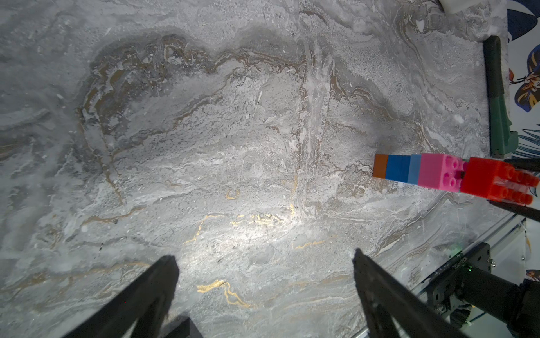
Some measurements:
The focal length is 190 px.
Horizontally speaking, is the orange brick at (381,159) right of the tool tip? Yes
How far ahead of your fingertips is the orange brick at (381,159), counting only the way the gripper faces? 17.3 centimetres
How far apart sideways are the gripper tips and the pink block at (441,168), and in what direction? Right by 16.2 centimetres
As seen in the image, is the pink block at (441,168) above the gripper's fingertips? Yes
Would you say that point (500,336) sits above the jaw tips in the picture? No
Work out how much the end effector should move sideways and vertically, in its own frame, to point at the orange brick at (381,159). Right by 16.1 centimetres; down by 2.9 centimetres
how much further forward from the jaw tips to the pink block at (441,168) 9.0 centimetres
